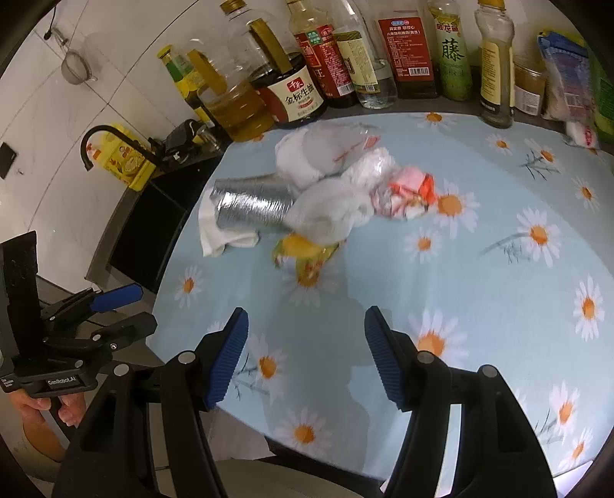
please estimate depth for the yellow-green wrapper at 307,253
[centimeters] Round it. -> about 22 cm
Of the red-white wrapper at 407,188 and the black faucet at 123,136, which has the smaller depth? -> the red-white wrapper
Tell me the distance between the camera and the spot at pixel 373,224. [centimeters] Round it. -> about 23 cm
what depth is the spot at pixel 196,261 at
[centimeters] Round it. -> about 32 cm
